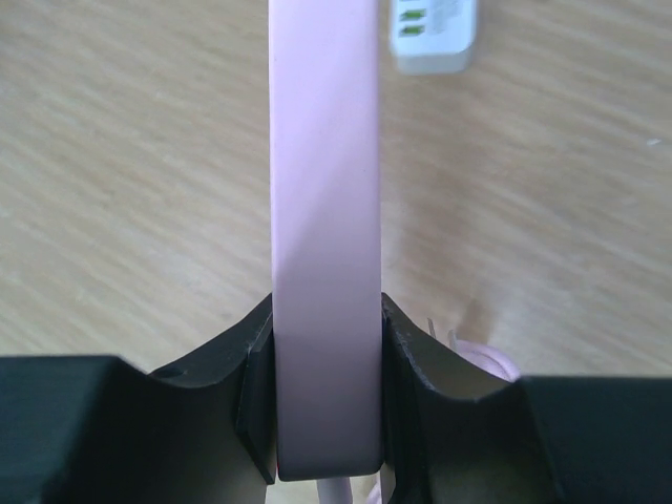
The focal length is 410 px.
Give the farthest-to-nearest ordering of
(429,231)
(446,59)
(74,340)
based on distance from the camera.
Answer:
(74,340) > (429,231) > (446,59)

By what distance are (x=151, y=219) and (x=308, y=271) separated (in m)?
0.277

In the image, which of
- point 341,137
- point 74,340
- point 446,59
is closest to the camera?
point 341,137

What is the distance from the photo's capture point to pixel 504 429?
3.8cm

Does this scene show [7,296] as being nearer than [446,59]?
No

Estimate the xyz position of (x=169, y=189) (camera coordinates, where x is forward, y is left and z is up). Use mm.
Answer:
(329, 135, 50)

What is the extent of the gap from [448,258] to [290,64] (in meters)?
0.207

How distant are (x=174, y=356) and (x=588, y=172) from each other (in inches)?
13.03

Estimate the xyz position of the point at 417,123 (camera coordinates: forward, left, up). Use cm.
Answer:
(28.0, -5.4, 8.8)

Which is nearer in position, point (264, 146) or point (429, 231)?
point (429, 231)

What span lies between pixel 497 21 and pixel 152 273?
0.314 meters

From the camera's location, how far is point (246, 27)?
0.306m

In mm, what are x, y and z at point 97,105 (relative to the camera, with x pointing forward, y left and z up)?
(341, 202, 122)

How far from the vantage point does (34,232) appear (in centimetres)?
36.4

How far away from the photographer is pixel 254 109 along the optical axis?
308 millimetres

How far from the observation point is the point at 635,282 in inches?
9.98

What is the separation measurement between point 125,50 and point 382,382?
35.3 centimetres

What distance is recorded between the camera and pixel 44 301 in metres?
0.365

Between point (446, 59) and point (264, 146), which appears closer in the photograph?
point (446, 59)

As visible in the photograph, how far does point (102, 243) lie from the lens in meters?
0.347

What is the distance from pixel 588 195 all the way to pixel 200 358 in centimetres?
26.2

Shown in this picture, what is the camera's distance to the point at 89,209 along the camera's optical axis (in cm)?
34.8

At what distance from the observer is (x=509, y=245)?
270 mm
